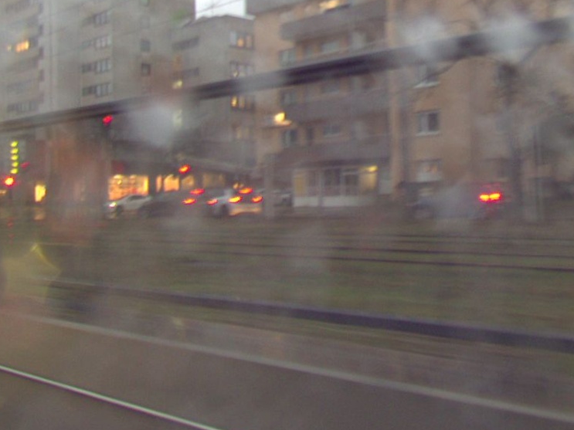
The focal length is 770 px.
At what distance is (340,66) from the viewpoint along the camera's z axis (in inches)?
1894

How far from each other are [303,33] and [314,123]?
19.6 ft

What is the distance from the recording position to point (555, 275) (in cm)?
787

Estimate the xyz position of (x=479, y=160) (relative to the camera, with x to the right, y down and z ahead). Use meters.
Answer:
(10.79, -2.97, 42.10)

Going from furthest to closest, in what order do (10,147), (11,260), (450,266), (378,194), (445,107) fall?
(10,147)
(378,194)
(445,107)
(11,260)
(450,266)

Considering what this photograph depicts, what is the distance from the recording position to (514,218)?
757 inches

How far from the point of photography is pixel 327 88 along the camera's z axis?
5132 cm

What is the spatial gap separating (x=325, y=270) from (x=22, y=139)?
64.1 metres

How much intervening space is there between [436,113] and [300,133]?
12557mm

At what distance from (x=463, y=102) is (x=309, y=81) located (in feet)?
45.8

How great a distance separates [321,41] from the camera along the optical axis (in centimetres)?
5129

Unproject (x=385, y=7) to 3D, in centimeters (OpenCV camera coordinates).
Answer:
(595, -1215, 4528)

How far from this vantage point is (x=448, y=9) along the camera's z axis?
41907 millimetres

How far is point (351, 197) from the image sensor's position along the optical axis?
5021 cm

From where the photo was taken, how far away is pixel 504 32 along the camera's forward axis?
4436 cm

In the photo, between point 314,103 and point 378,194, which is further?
point 314,103

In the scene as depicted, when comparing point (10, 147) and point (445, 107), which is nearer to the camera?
point (445, 107)

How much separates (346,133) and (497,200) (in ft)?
77.1

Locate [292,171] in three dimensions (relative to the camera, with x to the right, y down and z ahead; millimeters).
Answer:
(492, -2968, 54301)

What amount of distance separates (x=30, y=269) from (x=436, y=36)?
35655mm

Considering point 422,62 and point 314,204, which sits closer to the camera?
point 422,62

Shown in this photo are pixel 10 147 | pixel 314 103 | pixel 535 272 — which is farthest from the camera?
pixel 10 147

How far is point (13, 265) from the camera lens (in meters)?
11.6
